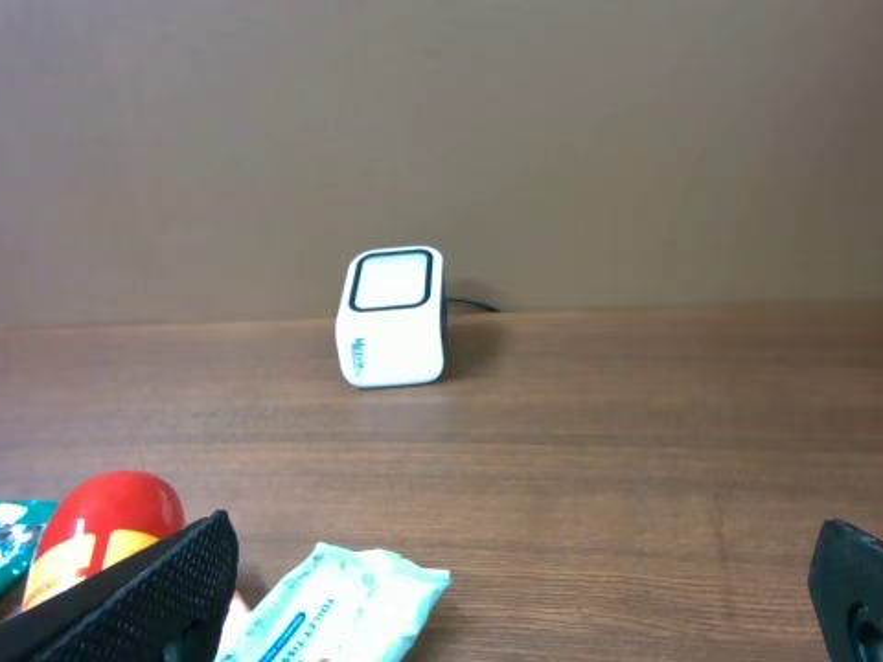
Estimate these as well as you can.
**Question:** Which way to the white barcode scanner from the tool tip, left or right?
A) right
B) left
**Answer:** B)

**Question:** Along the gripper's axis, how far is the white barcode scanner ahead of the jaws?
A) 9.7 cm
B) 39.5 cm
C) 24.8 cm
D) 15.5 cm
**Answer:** B)

